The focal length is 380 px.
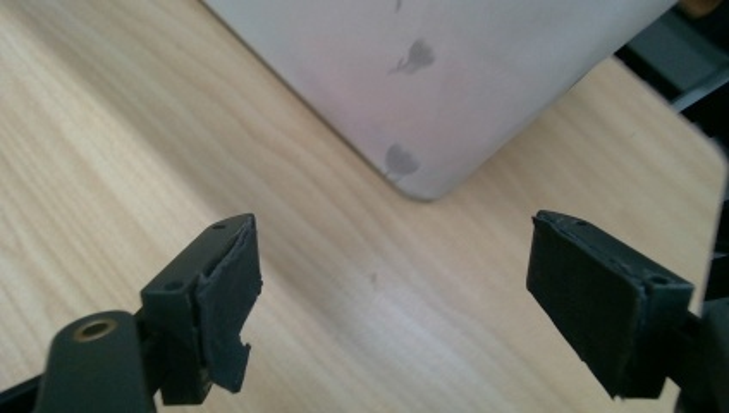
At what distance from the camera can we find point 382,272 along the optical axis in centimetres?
19.0

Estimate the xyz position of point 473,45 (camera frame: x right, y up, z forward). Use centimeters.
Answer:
(4.3, 6.2, 14.4)

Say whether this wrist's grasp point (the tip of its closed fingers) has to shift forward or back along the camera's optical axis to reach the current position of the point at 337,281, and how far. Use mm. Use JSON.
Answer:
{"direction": "forward", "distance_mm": 68}

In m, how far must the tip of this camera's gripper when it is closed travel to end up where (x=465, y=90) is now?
0.080

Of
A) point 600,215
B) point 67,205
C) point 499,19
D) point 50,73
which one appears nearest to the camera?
point 499,19

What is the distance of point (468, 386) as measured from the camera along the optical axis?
0.591 ft

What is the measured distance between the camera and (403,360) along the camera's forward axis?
0.573ft

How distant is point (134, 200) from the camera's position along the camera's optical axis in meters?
0.164

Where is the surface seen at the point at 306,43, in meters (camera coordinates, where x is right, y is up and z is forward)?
(-0.029, 0.084, 0.192)

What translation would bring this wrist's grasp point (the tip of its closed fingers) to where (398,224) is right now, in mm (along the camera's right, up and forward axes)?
(10, -3, 92)

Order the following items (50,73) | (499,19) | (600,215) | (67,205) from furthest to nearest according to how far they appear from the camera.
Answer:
(600,215) → (50,73) → (67,205) → (499,19)

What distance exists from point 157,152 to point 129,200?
1.05 inches

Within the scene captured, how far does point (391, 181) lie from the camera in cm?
21.4

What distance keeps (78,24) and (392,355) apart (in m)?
0.228

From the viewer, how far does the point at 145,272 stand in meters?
0.153

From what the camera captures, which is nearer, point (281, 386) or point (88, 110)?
point (281, 386)

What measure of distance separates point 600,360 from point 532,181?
0.209 metres

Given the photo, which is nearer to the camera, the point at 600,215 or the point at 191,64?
the point at 191,64

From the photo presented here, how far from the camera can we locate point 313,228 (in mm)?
187

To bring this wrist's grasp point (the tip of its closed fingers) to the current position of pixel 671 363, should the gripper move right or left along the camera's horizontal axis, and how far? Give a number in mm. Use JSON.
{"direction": "right", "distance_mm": 44}

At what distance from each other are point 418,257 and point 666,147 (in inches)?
12.07

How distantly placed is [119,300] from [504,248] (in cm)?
19.5

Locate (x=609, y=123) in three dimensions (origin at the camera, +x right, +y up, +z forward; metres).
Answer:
(0.220, 0.074, 0.332)

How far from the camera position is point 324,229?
0.620ft

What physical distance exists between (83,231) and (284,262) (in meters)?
0.083

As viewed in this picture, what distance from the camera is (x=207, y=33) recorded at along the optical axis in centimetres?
21.5
